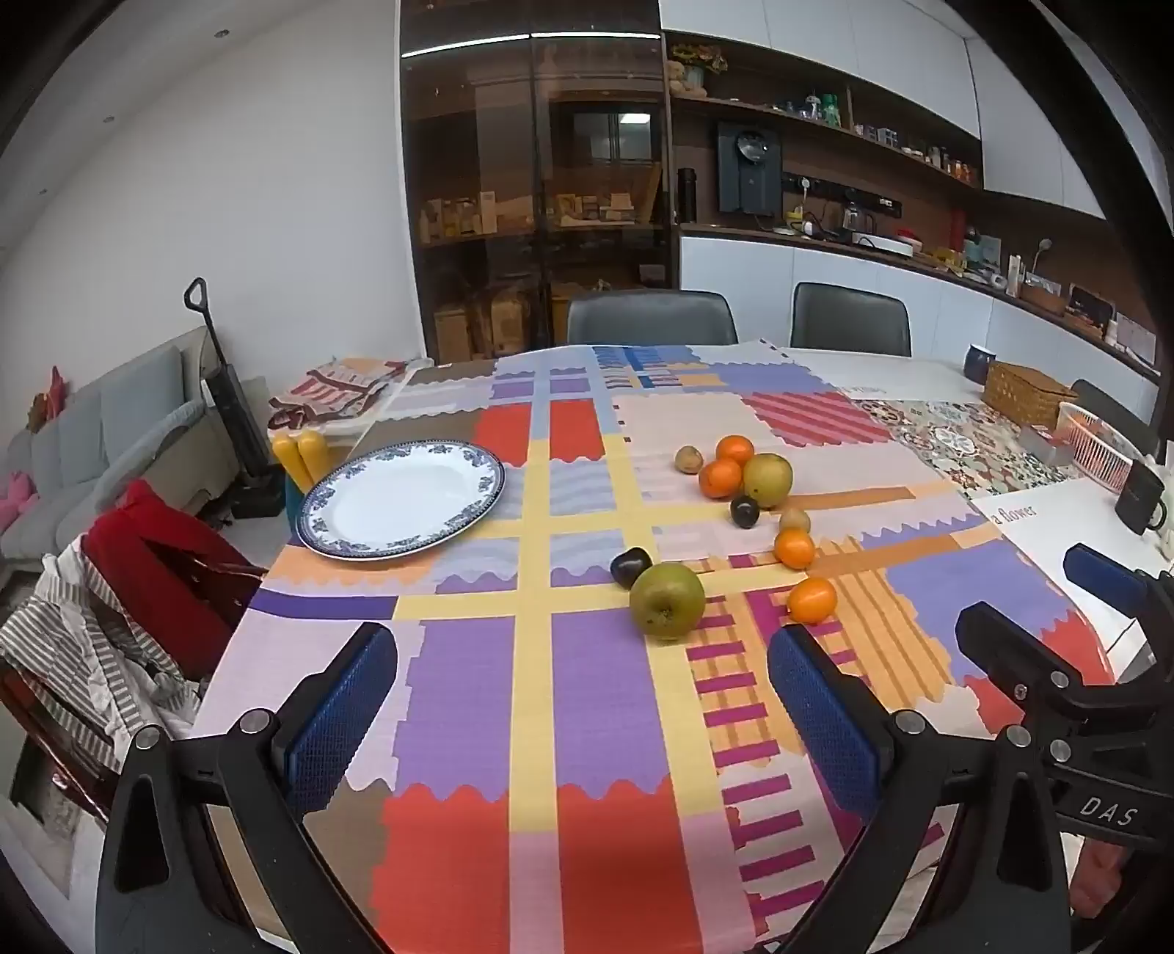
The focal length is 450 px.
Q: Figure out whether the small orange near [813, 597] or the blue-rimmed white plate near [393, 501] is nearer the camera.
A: The small orange sits closer.
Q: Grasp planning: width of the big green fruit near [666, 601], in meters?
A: Maybe 0.046 meters.
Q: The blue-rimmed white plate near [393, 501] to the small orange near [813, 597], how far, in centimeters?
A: My estimate is 38.2 centimeters.
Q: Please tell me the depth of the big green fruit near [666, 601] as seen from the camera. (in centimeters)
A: Around 26.1 centimeters.
